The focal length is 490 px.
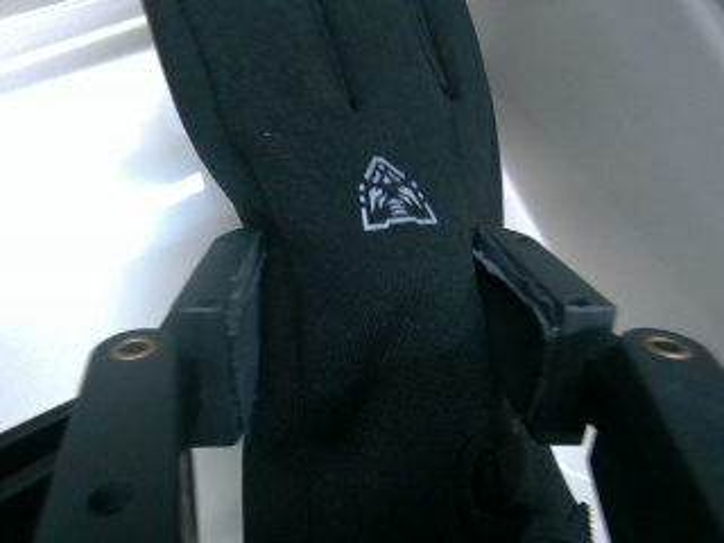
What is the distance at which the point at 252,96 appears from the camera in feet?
0.307

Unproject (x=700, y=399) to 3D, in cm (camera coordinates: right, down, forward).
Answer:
(4.4, 1.7, 6.5)

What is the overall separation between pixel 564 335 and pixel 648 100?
0.164 meters

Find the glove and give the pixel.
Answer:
[365,340]

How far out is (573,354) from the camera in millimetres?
81

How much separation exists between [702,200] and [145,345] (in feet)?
0.677

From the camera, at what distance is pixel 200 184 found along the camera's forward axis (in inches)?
6.34

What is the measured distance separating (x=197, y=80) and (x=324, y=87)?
0.082 ft

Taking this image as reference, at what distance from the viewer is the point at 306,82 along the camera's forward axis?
3.79 inches

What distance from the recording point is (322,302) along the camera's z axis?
0.091 meters

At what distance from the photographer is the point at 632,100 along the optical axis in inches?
7.78

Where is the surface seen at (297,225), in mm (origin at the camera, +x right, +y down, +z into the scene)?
(-12, -9, 93)

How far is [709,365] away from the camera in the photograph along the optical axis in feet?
0.235

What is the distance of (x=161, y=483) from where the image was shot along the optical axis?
0.050 m

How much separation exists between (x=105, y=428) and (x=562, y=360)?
0.222 ft
